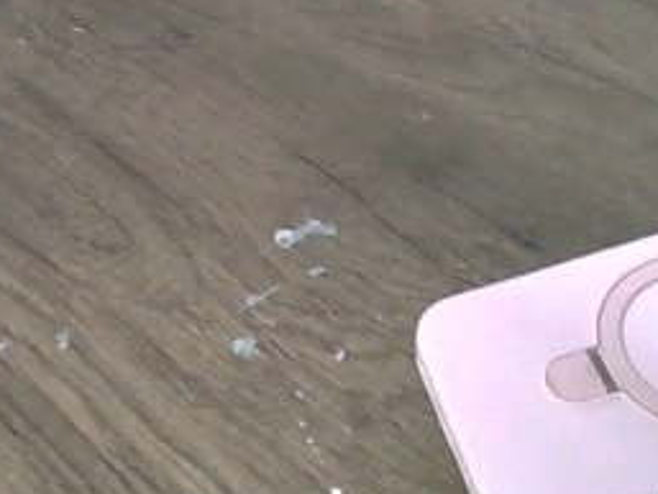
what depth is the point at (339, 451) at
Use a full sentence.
In this image, the depth of the point at (339, 451) is roughly 305 mm.

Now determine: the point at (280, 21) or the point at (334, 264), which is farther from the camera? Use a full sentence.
Of the pair the point at (280, 21) and the point at (334, 264), the one farther out is the point at (280, 21).

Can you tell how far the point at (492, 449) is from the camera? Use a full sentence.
From the lens, the point at (492, 449) is about 289 mm away.

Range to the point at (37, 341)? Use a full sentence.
The camera depth at the point at (37, 341) is 337 mm.

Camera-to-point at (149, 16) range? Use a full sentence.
Judging by eye, the point at (149, 16) is 424 mm from the camera.

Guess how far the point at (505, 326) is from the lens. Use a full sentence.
The camera is separated from the point at (505, 326) by 310 mm.

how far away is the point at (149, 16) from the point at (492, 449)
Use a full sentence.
The 3D distance between the point at (492, 449) and the point at (149, 16) comes to 239 mm.

